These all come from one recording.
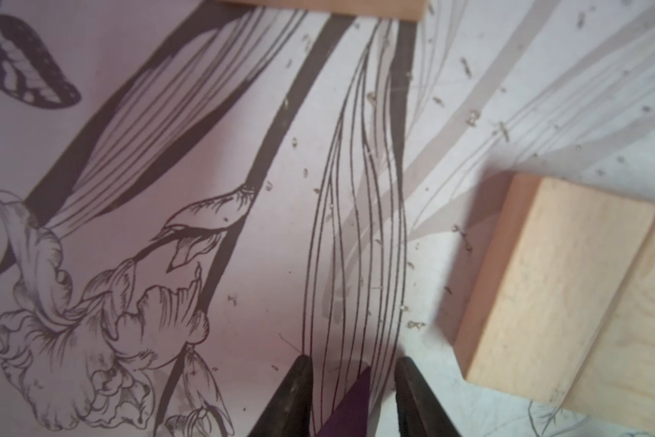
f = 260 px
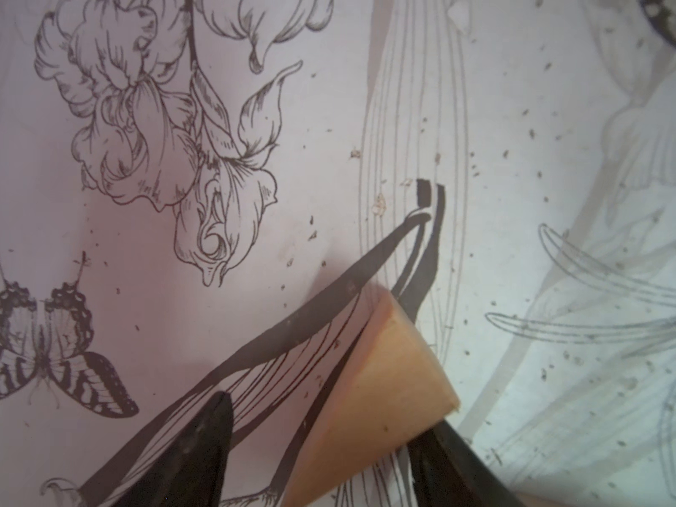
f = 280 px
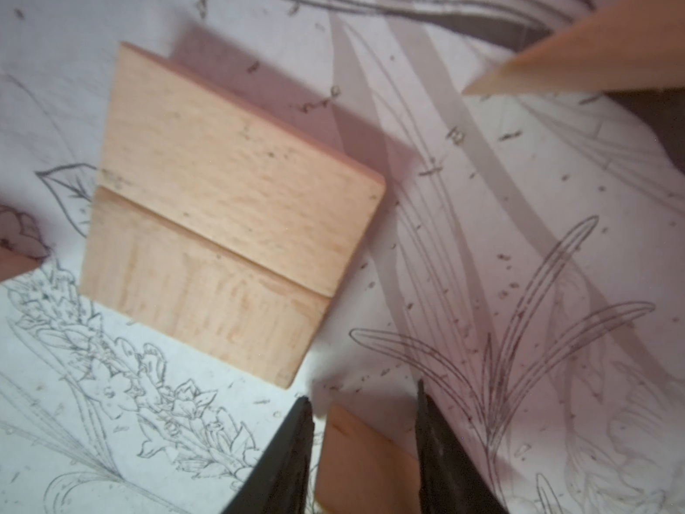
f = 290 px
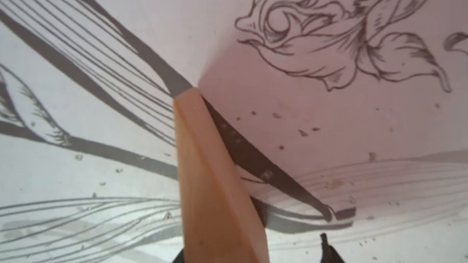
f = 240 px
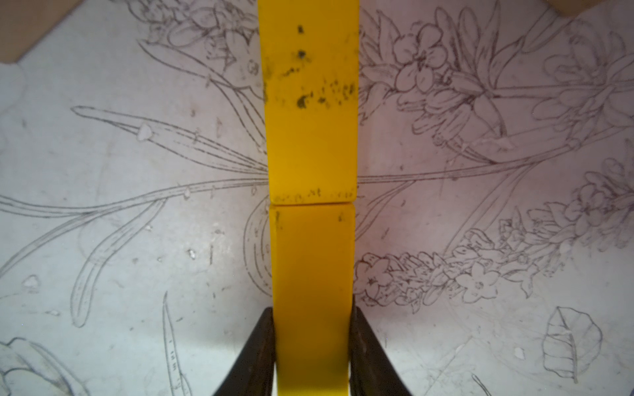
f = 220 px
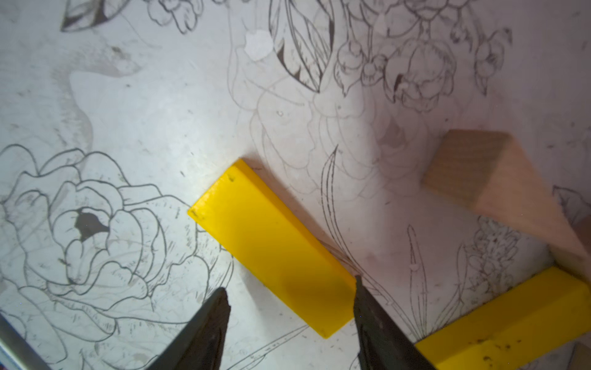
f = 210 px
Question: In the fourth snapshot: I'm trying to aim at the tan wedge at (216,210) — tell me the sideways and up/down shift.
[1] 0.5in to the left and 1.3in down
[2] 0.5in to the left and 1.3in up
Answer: [2] 0.5in to the left and 1.3in up

